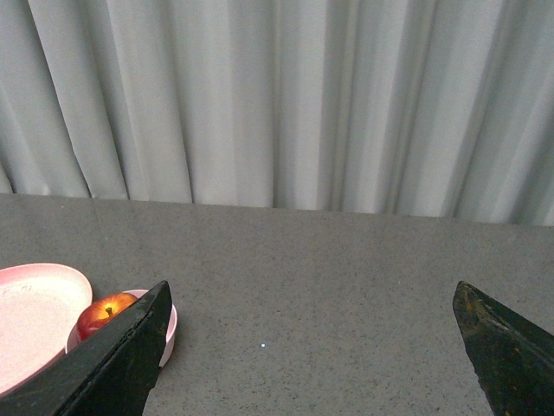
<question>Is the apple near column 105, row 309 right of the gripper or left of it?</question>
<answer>Left</answer>
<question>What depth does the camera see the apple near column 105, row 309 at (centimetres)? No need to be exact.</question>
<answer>37 cm</answer>
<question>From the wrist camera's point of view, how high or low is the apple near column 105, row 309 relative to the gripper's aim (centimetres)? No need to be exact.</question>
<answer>Down by 20 cm</answer>
